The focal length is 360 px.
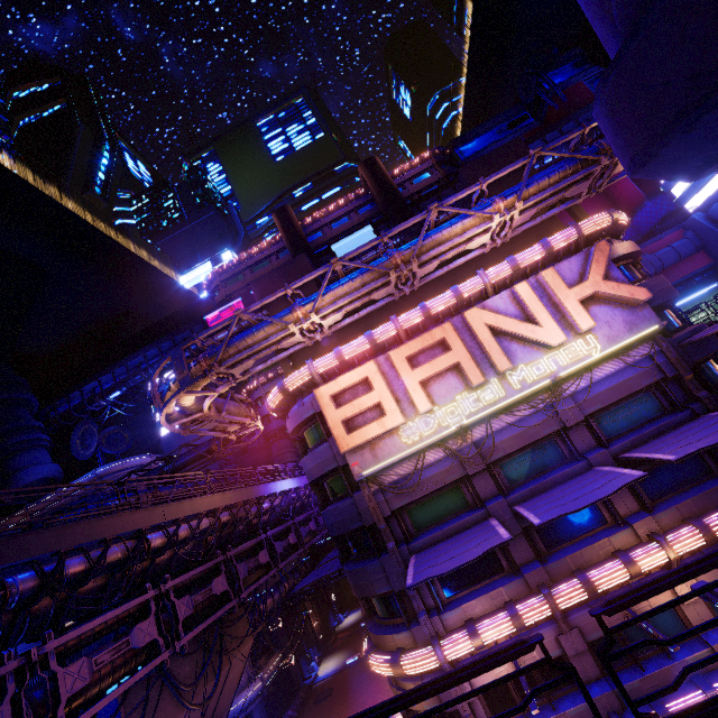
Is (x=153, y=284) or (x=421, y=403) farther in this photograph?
(x=153, y=284)

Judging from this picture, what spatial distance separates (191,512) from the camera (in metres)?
15.7

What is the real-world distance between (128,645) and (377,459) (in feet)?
37.0

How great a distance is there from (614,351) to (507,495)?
8.07 meters

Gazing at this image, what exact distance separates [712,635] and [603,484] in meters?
8.18

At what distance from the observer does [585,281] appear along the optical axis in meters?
16.4

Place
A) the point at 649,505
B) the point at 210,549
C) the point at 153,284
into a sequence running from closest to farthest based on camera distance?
the point at 649,505 → the point at 210,549 → the point at 153,284

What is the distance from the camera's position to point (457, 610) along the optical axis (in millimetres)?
15711

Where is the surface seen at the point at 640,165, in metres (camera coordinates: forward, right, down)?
(2.10, 1.65, -1.13)

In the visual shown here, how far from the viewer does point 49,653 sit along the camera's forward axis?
408 inches

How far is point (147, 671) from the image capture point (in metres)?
12.6

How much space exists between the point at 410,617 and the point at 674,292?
20.3 meters

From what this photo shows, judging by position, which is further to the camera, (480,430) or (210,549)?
(210,549)

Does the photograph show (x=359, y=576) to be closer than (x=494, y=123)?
Yes

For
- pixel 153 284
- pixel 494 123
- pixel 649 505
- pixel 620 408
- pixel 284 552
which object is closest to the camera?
pixel 649 505

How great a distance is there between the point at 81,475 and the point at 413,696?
7703 cm

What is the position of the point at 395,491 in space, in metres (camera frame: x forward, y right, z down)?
(16.83, 1.71, 6.23)

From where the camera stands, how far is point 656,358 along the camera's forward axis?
16.5m

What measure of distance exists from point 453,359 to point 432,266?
14.6 feet

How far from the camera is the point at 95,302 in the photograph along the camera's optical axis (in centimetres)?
6862

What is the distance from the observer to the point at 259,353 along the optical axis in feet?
56.4

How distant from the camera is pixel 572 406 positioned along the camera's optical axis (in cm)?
1625

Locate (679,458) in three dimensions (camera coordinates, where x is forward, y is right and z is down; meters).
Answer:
(11.95, 10.66, 3.31)
